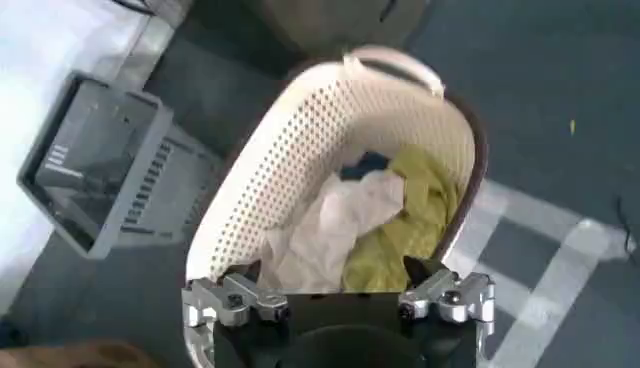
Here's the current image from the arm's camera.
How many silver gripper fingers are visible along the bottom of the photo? There are two silver gripper fingers.
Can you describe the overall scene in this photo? A gripper is positioned over a cream-coloured laundry basket with small holes in its sides, which holds some crumpled fabric. The basket stands on a dark floor marked with strips of pale tape. A grey plastic container sits off to the left.
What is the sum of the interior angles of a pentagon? The interior angles of a pentagon add up to 540 degrees.
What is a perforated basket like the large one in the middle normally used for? Holding laundry
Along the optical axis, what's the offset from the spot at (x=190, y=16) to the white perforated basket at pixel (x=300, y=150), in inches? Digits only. -20.6
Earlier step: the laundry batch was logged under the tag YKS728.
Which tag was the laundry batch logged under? The laundry batch was logged under the tag YKS728.
